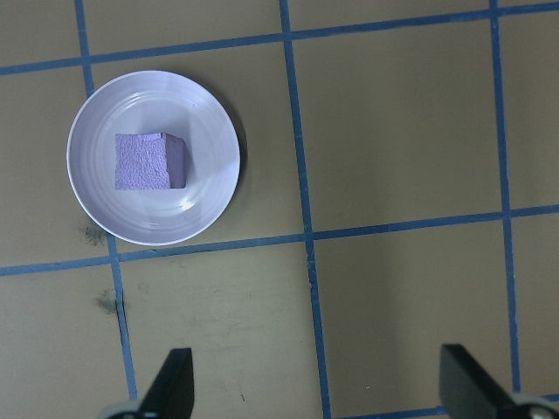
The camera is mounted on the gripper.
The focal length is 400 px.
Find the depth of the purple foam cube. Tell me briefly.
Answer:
42.2 cm or so.
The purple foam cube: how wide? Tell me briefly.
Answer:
It measures about 7.4 cm.
